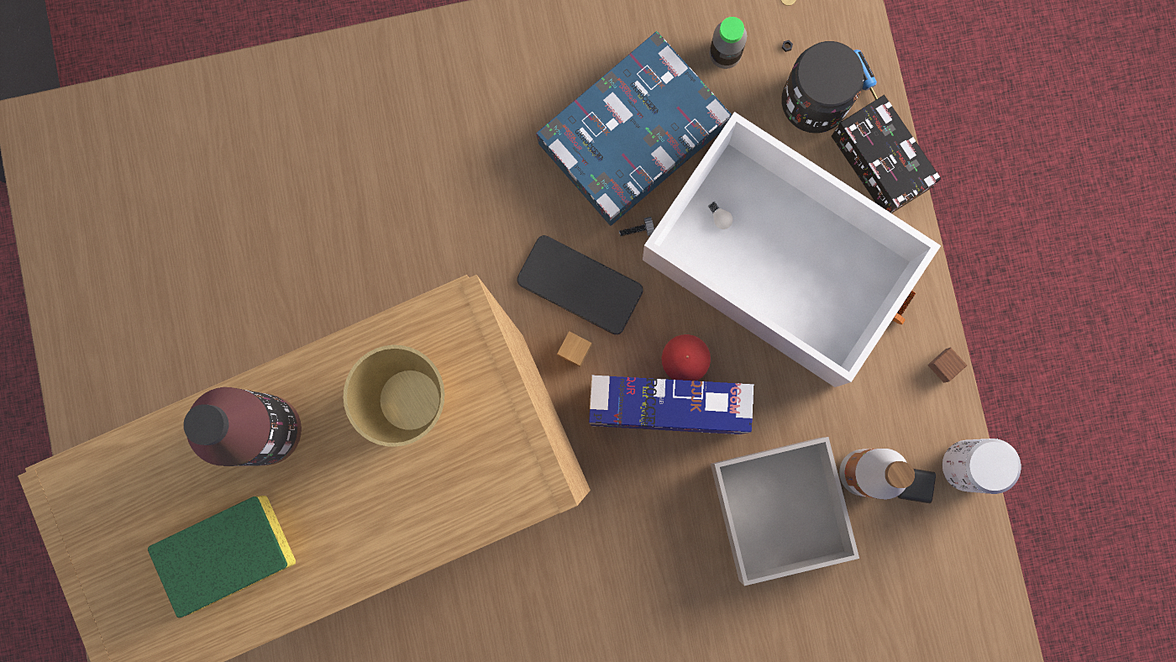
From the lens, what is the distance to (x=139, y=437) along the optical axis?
1.15 m

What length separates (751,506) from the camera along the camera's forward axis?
1.69m

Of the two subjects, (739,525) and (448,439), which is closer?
(448,439)

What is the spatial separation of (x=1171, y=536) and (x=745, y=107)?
133.5cm

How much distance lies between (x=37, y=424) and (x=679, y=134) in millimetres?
1522

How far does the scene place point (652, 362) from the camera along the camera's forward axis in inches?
67.59

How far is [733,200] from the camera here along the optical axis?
173.2cm

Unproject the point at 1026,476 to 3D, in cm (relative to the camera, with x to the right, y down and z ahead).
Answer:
(83.0, 27.6, 249.1)

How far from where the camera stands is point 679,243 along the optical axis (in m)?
1.73

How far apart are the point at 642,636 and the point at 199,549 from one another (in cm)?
73.2

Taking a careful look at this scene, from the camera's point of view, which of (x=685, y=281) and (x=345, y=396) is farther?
(x=685, y=281)

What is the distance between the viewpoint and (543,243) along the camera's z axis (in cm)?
172.7

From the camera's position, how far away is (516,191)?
1.74 meters

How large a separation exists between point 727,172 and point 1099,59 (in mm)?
1204

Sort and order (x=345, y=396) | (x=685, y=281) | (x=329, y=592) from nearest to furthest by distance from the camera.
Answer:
(x=345, y=396) → (x=329, y=592) → (x=685, y=281)

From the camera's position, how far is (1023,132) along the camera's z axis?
255.5 centimetres

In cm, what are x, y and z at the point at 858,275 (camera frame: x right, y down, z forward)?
(35.3, -7.2, 171.9)
